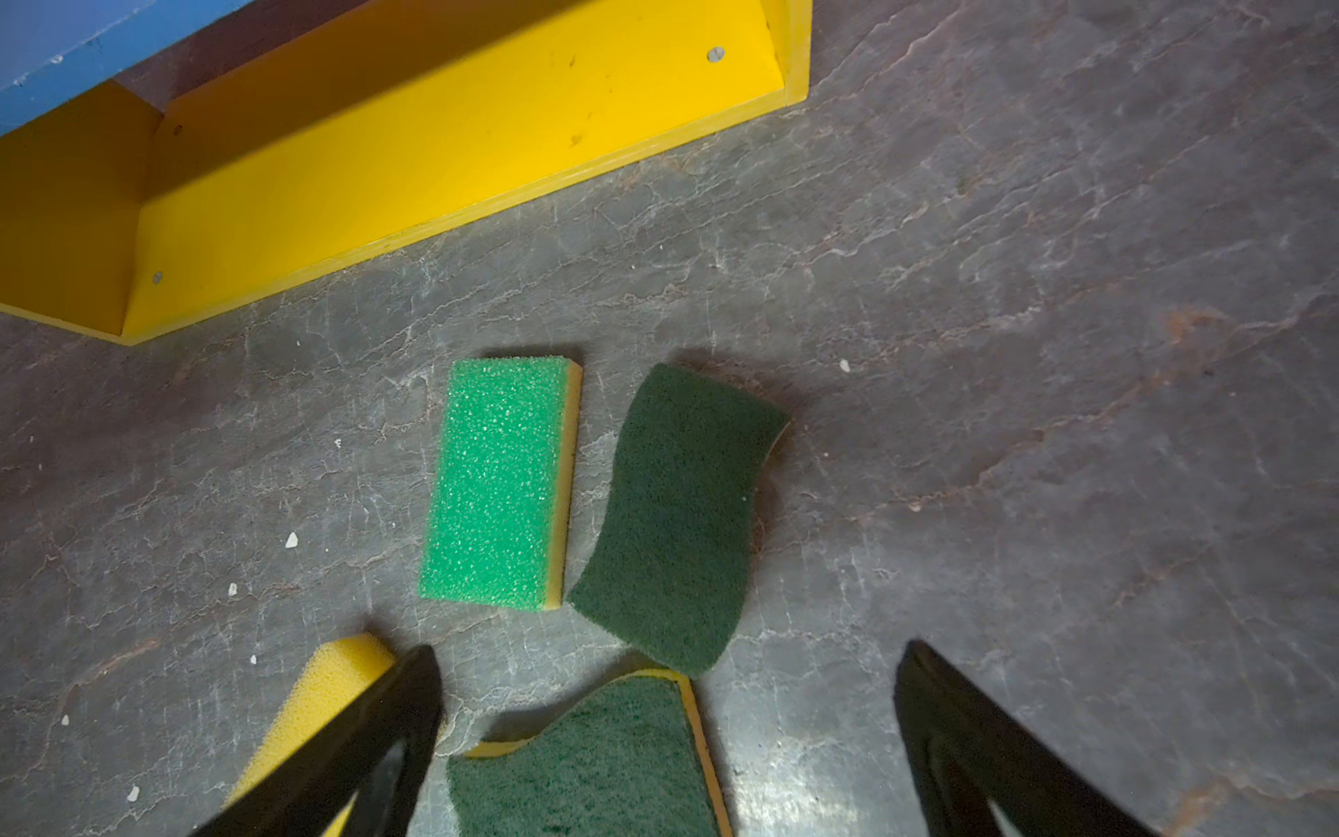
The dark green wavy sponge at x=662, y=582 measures 6.2 centimetres across.
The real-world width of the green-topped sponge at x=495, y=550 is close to 6.9 centimetres.
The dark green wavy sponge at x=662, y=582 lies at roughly 19.5 centimetres from the camera.
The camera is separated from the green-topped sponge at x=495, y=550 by 22.3 centimetres.
